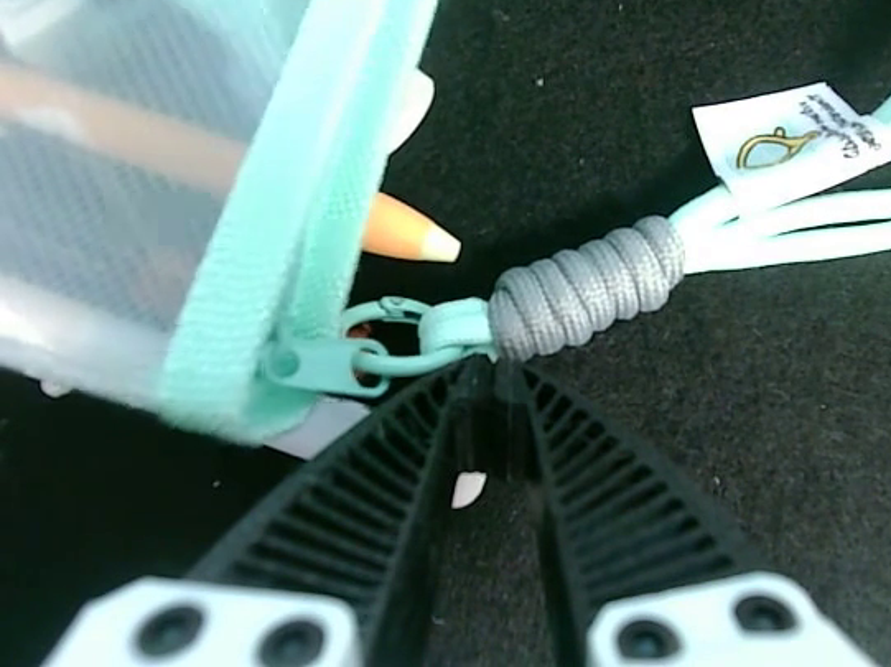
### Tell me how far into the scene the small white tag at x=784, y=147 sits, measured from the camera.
about 0.162 meters

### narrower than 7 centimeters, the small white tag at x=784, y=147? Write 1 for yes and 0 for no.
1

